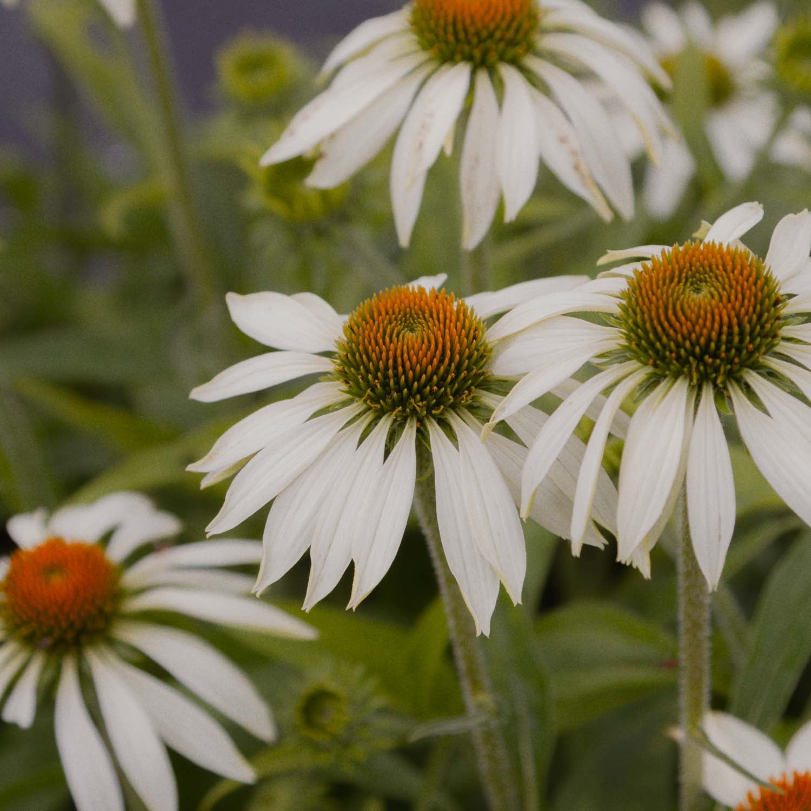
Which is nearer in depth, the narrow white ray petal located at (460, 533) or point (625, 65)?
narrow white ray petal located at (460, 533)
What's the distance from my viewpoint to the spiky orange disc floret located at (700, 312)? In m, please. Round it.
0.31
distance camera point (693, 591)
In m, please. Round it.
0.32
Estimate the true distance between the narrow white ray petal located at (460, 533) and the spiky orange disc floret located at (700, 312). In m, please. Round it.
0.06
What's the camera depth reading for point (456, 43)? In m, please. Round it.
0.40
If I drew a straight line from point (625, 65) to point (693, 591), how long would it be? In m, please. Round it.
0.15
